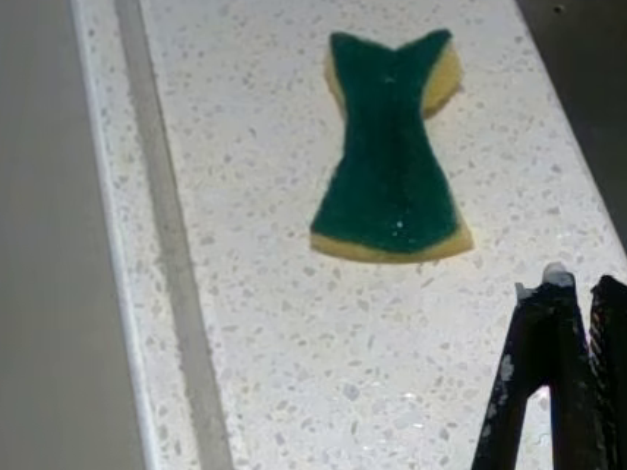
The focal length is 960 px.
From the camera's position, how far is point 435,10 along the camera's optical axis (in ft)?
1.274

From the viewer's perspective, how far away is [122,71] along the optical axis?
0.330m

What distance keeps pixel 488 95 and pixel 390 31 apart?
0.049 m

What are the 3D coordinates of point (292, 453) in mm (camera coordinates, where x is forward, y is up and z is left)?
(301, -70, 7)

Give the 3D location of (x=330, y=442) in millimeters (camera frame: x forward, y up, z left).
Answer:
(301, -67, -5)

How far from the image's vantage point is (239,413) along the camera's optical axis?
310 millimetres

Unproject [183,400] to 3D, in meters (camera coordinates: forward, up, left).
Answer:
(0.277, -0.048, 0.036)

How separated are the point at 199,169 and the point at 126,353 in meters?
0.095

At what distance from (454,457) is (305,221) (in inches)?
3.96

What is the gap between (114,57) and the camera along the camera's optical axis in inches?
13.12

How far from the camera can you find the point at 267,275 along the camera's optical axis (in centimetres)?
33.3

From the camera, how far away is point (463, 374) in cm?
30.6

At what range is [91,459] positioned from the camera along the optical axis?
0.238 metres

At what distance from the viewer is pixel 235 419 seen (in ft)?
1.015

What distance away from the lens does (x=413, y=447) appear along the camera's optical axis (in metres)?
0.297
